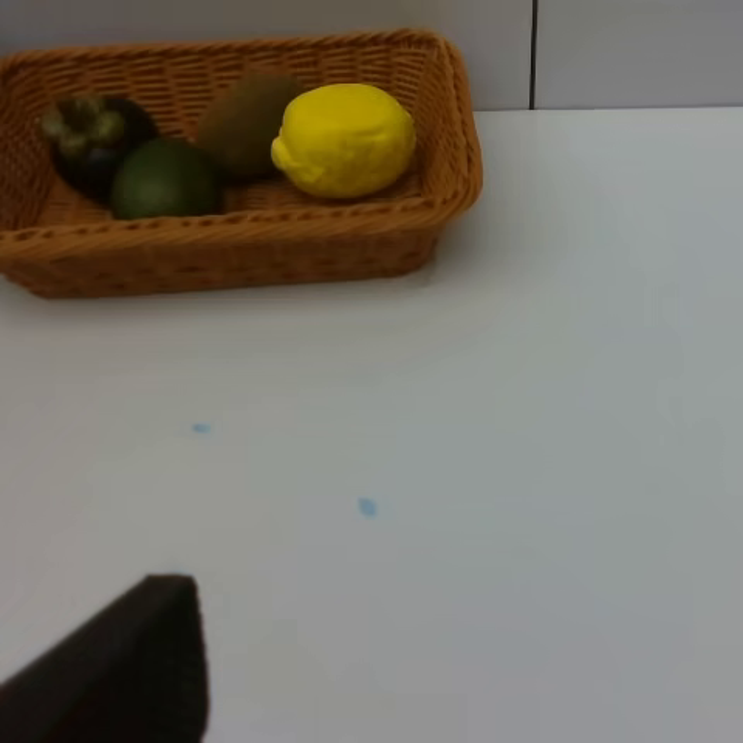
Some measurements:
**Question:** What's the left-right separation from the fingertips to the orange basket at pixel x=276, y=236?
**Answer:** Left: 11.5 cm.

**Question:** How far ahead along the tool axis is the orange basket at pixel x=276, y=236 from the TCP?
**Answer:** 37.4 cm.

